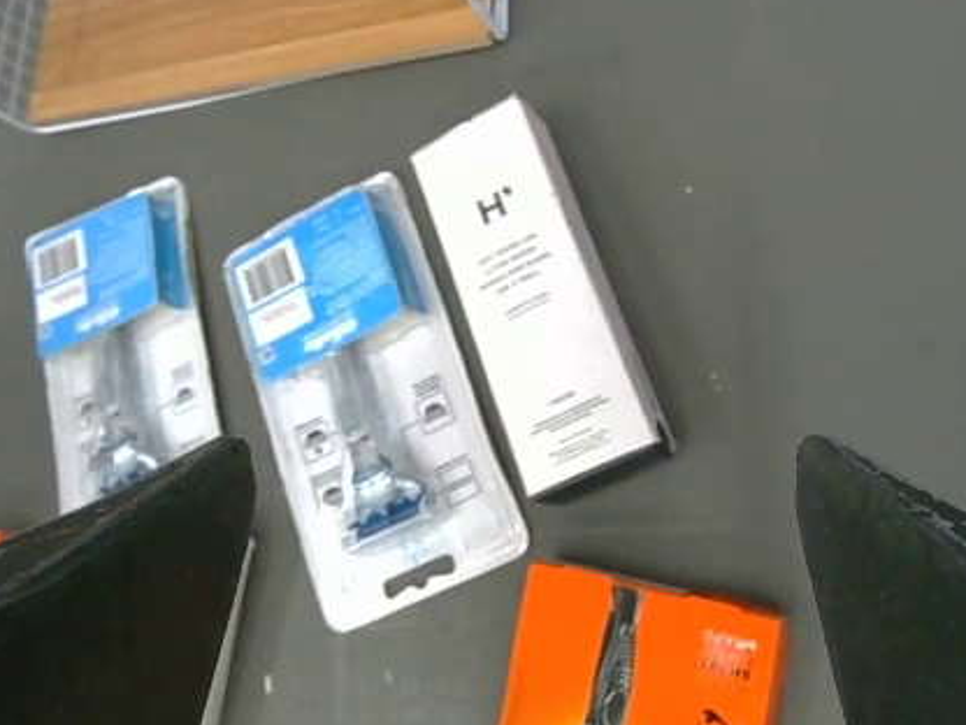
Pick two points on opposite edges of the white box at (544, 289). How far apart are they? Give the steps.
Actual span ≈ 6.0 cm
Endpoints: (467, 317), (601, 270)
Span in pixels = sqrt((601 - 467)^2 + (317 - 270)^2) = 142 px
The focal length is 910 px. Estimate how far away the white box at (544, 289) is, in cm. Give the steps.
Depth = focal length * actual span / span in pixels = 910 * 6.0 / 142 = 38.5 cm
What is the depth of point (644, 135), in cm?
41.5
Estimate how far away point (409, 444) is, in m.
0.415
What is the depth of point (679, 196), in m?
0.403
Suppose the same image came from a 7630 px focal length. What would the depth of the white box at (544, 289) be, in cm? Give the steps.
Depth = focal length * actual span / span in pixels = 7630 * 6.0 / 142 = 322.4 cm
